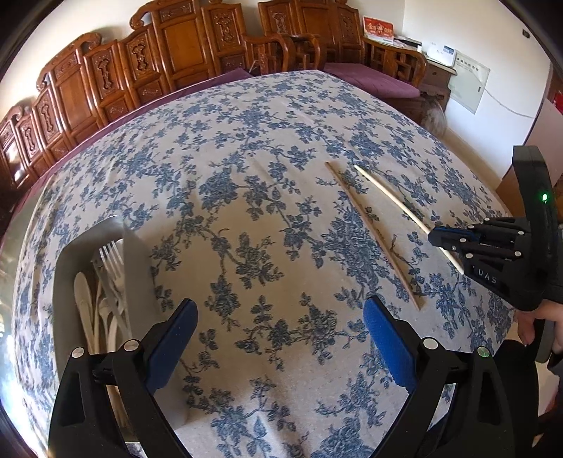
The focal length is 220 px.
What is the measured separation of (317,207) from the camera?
23.4cm

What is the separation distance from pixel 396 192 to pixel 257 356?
0.794 feet

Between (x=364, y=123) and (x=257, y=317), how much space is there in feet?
1.215

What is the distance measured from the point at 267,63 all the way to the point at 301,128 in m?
0.714

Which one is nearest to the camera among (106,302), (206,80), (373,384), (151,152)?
(373,384)

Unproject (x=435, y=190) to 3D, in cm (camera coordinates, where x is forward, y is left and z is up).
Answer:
(24.6, -22.0, 7.0)

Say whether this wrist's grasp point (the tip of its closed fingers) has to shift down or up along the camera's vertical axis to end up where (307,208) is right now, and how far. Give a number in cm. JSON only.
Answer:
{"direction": "up", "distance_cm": 6.9}

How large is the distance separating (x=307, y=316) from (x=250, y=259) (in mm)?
76

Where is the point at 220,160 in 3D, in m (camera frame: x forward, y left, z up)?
(0.289, 0.087, 0.113)

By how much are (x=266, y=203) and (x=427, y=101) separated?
1.644 meters

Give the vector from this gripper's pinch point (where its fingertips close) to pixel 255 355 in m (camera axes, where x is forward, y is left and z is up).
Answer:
(0.027, 0.020, -0.059)

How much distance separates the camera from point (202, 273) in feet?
0.649

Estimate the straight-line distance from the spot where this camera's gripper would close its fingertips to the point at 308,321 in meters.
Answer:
0.057

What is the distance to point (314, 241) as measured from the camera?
212 millimetres

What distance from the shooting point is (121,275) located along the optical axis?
0.178 metres

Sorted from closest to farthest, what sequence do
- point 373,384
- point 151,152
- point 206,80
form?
point 373,384 → point 151,152 → point 206,80

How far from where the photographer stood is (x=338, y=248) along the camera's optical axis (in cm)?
20.6

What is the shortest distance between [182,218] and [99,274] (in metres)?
0.120

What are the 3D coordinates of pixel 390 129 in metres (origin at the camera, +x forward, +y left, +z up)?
(0.333, -0.205, 0.208)

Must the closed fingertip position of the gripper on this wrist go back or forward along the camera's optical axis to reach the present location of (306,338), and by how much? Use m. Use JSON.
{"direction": "forward", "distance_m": 0.033}

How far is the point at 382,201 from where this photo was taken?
0.236m

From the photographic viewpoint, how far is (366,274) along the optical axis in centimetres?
19.1

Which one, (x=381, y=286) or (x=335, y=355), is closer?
(x=335, y=355)

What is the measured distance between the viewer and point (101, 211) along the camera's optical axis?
0.255 m

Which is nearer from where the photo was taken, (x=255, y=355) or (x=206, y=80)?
(x=255, y=355)

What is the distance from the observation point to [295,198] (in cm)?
24.2

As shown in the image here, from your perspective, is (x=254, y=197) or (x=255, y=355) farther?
(x=254, y=197)
